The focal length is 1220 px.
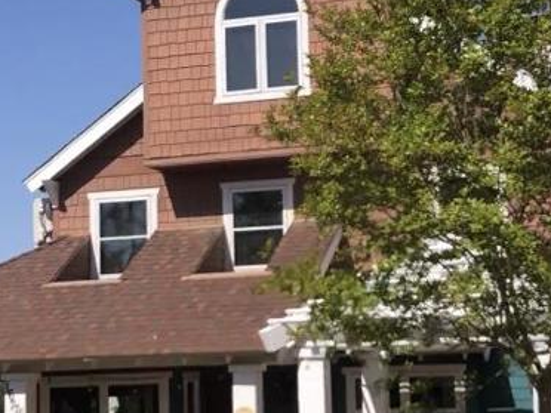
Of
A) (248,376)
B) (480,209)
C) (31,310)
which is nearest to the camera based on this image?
(480,209)

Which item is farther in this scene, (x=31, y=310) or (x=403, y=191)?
(x=31, y=310)

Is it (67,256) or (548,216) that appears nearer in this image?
(548,216)

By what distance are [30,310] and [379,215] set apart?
8.10m

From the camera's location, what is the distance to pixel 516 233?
909cm

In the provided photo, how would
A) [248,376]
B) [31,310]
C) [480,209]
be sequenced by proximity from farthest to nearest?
[31,310] > [248,376] > [480,209]

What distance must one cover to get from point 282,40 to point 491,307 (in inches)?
344

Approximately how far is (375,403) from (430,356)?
8.54 feet

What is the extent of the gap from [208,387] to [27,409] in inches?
128

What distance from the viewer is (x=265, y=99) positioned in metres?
17.9

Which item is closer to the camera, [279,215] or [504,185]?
[504,185]

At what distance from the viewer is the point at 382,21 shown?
10.3 metres

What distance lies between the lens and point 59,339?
53.0 ft

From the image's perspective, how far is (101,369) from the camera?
1703 cm

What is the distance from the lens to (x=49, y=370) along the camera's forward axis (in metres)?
15.9

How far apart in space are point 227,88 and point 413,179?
8.78 m

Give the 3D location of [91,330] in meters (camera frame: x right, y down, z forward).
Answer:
(-2.45, 1.66, 16.30)

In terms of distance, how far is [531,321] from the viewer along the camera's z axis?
10010mm

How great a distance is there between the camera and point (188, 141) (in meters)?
18.3

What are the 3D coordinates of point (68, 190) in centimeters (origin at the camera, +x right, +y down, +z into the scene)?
(-336, -26, 2013)

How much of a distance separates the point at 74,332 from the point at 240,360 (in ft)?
8.98

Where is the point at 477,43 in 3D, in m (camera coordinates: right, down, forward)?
(1.64, -1.32, 9.87)

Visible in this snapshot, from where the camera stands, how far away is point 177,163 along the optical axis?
18.4m
